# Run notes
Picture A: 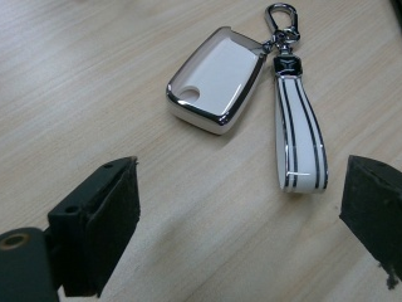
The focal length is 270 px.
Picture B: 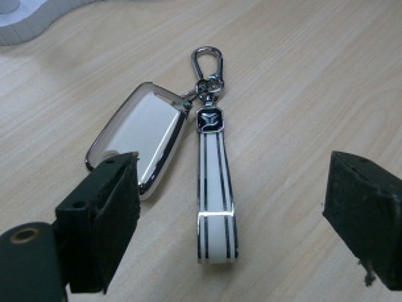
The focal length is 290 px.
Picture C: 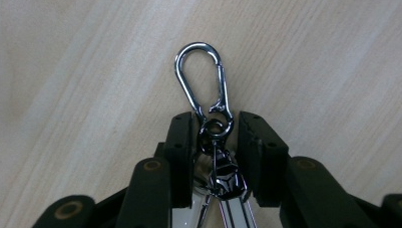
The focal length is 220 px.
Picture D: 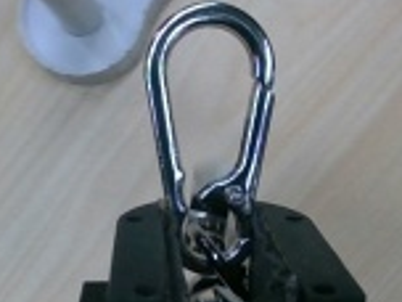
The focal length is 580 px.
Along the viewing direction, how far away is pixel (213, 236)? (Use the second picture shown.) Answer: ~5.0 inches
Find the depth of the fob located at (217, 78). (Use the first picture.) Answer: ~5.9 inches
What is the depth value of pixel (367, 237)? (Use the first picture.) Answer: ~3.1 inches
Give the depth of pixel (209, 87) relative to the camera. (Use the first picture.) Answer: ~5.8 inches
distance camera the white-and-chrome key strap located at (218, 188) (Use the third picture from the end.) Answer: ~5.4 inches
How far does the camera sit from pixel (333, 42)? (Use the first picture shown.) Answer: ~7.0 inches
